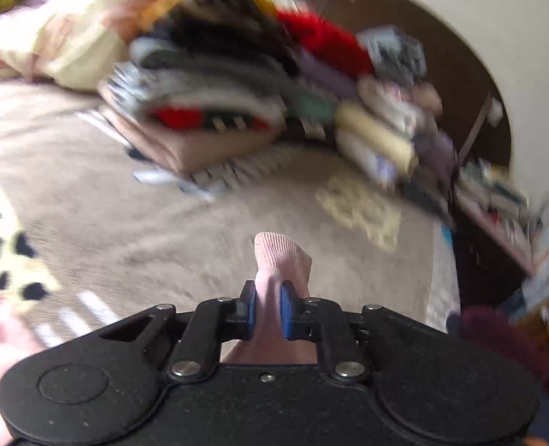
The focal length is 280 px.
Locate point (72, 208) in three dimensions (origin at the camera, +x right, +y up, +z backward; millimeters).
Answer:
(-195, 14, -216)

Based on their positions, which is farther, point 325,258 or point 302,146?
point 302,146

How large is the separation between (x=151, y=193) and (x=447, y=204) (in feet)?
2.273

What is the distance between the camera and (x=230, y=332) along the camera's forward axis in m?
0.093

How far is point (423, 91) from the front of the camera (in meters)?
0.494

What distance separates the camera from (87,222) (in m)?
0.214

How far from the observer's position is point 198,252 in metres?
0.242

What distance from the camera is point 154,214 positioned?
0.835ft

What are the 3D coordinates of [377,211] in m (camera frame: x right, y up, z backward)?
(0.166, 0.019, -0.423)

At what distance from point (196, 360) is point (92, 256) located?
18.6 cm

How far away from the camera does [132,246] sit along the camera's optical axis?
218mm

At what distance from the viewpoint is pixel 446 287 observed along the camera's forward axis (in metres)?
0.350

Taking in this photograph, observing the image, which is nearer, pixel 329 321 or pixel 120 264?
pixel 329 321

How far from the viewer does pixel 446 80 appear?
0.790 meters

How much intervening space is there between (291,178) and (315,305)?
314 millimetres

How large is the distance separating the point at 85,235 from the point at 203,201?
0.131 meters

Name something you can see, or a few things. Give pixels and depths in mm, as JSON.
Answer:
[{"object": "cream pillow", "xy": [74, 44], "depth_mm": 308}]

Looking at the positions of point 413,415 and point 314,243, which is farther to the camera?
point 314,243
